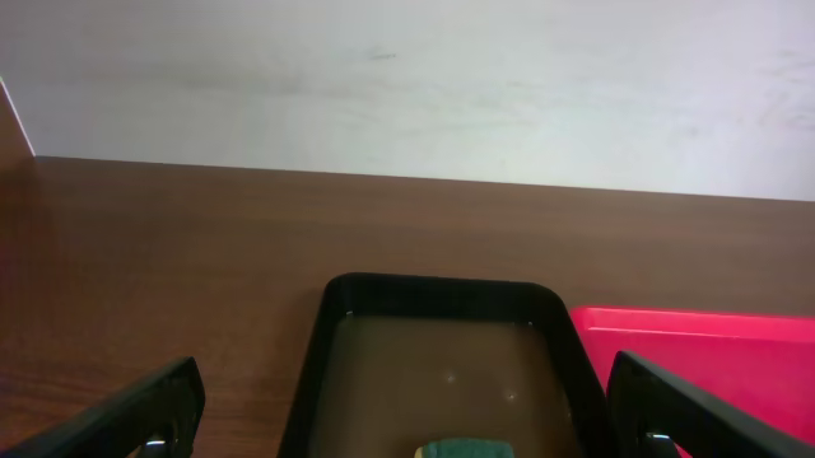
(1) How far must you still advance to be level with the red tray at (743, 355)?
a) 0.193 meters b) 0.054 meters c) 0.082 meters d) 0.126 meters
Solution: a
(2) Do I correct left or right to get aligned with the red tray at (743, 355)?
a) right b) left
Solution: a
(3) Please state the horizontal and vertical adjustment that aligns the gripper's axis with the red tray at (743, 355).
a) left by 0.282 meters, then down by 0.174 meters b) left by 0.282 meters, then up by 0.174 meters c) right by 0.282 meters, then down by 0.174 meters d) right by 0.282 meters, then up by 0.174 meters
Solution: c
